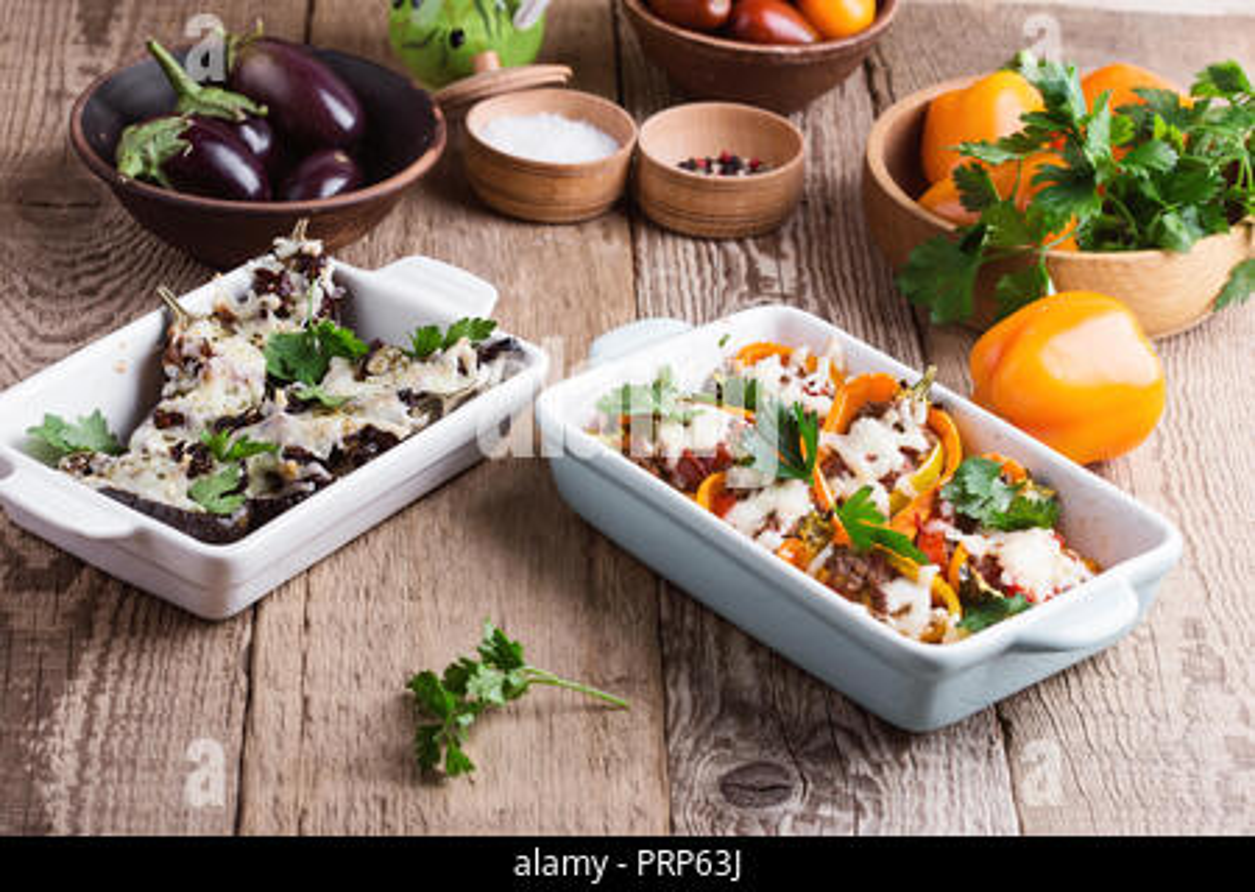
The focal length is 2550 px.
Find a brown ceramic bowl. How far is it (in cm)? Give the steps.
Location: (263, 221)
Edge pixels: (87, 165), (436, 160)
Size in pixels = √((436 − 87)² + (165 − 160)²) = 349 px
True size ≈ 15.4 cm
Depth = focal length × true size / size in pixels = 2550 × 15.4 / 349 = 112.5 cm
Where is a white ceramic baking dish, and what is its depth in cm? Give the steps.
Location: (810, 603)
Edge pixels: (536, 413), (1122, 636)
Size in pixels = √((1122 − 536)² + (636 − 413)²) = 627 px
True size ≈ 22.5 cm
Depth = focal length × true size / size in pixels = 2550 × 22.5 / 627 = 91.5 cm
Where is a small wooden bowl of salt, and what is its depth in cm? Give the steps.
Location: (548, 154)
Edge pixels: (464, 151), (631, 157)
Size in pixels = √((631 − 464)² + (157 − 151)²) = 167 px
True size ≈ 7.8 cm
Depth = focal length × true size / size in pixels = 2550 × 7.8 / 167 = 119.1 cm
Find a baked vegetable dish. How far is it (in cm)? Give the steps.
Location: (852, 489)
Edge pixels: (617, 388), (1075, 583)
Size in pixels = √((1075 − 617)² + (583 − 388)²) = 498 px
True size ≈ 18.5 cm
Depth = focal length × true size / size in pixels = 2550 × 18.5 / 498 = 94.7 cm
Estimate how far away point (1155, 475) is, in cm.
105.4
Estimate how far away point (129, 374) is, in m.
0.997
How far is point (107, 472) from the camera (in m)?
0.936
